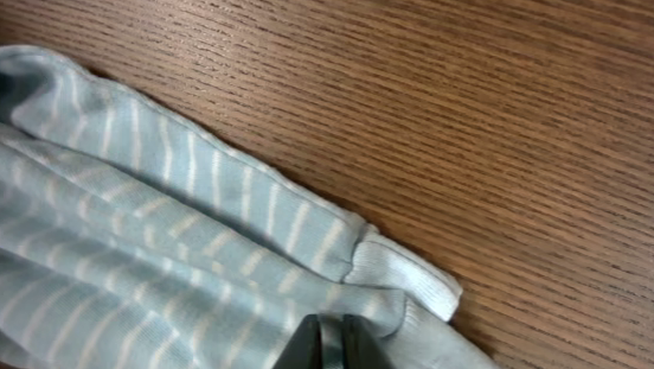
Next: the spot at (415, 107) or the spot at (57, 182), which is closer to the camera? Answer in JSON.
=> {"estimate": "spot at (415, 107)"}
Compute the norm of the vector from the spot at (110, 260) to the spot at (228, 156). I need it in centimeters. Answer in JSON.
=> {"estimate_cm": 5.2}
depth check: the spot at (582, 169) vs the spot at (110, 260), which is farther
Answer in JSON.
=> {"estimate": "spot at (110, 260)"}
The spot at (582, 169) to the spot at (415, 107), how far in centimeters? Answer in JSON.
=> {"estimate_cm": 4.4}
